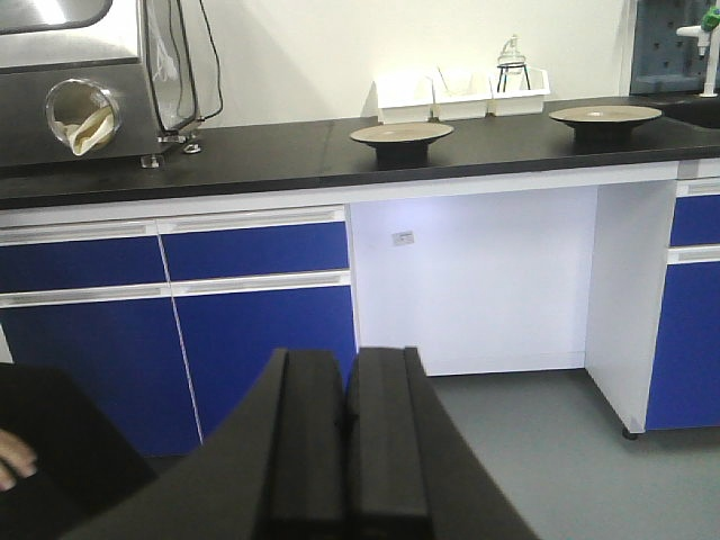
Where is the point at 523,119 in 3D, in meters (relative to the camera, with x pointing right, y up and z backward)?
(0.464, 0.333, -1.470)

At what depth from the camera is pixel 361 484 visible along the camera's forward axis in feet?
0.239

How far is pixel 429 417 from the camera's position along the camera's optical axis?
0.288 feet

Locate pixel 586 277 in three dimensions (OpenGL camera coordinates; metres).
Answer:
(0.666, -0.086, -1.558)

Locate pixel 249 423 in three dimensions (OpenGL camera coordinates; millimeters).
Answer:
(-15, -27, -84)

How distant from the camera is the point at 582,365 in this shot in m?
1.654

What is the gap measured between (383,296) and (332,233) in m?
0.491

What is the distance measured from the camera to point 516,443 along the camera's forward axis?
141.5 cm

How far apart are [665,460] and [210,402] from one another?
1067 millimetres

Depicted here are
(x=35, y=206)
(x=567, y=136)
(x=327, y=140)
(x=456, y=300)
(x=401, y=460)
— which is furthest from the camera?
(x=456, y=300)

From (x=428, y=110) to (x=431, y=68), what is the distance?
237mm

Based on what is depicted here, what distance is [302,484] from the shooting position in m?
0.076

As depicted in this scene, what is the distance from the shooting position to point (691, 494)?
1.218 m

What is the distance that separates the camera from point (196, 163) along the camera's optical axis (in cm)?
128.3

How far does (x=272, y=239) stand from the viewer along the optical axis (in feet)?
3.781

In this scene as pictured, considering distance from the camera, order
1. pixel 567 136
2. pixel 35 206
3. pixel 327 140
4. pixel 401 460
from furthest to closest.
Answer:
pixel 327 140, pixel 567 136, pixel 35 206, pixel 401 460

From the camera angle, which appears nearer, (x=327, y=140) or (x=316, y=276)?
(x=316, y=276)

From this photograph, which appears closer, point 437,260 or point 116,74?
point 116,74

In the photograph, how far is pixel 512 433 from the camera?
144.7 centimetres

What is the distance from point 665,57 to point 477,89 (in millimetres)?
572

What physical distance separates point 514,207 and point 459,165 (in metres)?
0.484

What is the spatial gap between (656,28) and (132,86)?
145.2 centimetres
